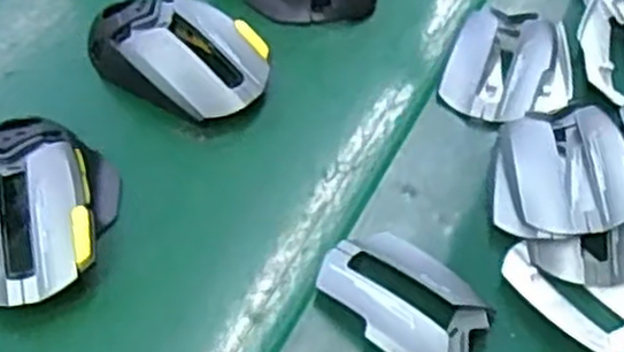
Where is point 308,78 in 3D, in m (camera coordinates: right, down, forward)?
(-0.002, -0.057, 0.504)

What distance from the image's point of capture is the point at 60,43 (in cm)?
51.0

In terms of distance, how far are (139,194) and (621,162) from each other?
240mm

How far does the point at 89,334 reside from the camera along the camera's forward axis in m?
0.38

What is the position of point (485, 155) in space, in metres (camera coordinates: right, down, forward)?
(0.093, -0.011, 0.455)

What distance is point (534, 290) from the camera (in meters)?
0.40

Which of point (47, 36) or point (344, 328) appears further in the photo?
point (47, 36)

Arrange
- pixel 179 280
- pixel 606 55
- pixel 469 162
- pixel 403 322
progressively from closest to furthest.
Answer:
pixel 403 322 < pixel 179 280 < pixel 469 162 < pixel 606 55

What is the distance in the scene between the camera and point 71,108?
18.45 inches

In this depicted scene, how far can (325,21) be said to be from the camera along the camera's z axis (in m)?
0.54

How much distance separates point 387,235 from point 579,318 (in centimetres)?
9.7

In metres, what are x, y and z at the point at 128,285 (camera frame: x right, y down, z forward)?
(-0.087, 0.052, 0.397)

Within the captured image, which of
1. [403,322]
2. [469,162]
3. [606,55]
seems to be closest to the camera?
[403,322]

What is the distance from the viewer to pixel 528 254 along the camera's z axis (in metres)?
0.41

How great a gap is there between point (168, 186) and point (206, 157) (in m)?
0.03

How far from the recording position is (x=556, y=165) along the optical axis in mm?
412

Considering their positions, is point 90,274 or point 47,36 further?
point 47,36

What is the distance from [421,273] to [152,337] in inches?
4.98

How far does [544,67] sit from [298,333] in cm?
21.7

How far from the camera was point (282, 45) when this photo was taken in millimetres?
522

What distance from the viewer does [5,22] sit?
0.53m

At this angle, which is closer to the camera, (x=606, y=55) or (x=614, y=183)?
(x=614, y=183)

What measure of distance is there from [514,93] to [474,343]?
16.3 centimetres
